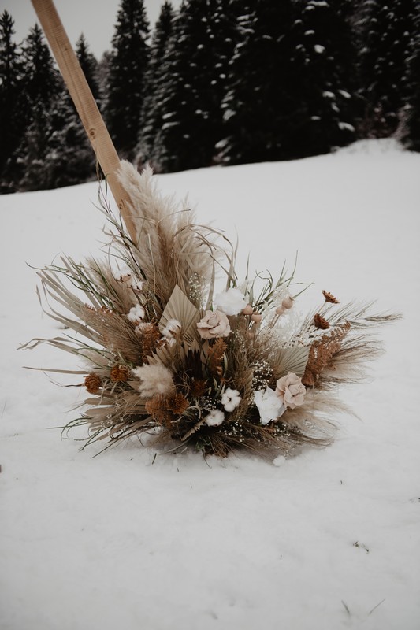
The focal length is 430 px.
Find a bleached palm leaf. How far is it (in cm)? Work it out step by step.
Pixel: (181, 314)
Opposite edges: (172, 292), (192, 342)
Size in the image = √((192 − 172)² + (342 − 292)²) = 54 px
Actual size ≈ 15.1 cm
Depth = focal length × actual size ÷ size in the image = 430 × 15.1 ÷ 54 = 120.2 cm
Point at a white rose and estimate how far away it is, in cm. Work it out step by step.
Pixel: (268, 405)
Opposite edges: (261, 389), (275, 419)
Size in the image = √((275 − 261)² + (419 − 389)²) = 33 px
Actual size ≈ 9.0 cm
Depth = focal length × actual size ÷ size in the image = 430 × 9.0 ÷ 33 = 117.3 cm
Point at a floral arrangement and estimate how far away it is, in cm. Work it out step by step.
Pixel: (199, 338)
Opposite edges: (42, 272), (341, 404)
Size in the image = √((341 − 42)² + (404 − 272)²) = 327 px
Actual size ≈ 96.1 cm
Depth = focal length × actual size ÷ size in the image = 430 × 96.1 ÷ 327 = 126.4 cm
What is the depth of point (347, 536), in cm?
94.7
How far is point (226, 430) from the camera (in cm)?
126.9
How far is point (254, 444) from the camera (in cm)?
125.9
